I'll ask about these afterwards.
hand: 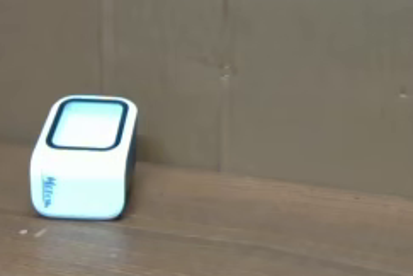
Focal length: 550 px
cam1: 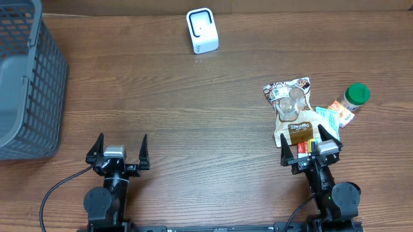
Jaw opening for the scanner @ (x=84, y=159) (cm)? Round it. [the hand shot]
About 10 cm
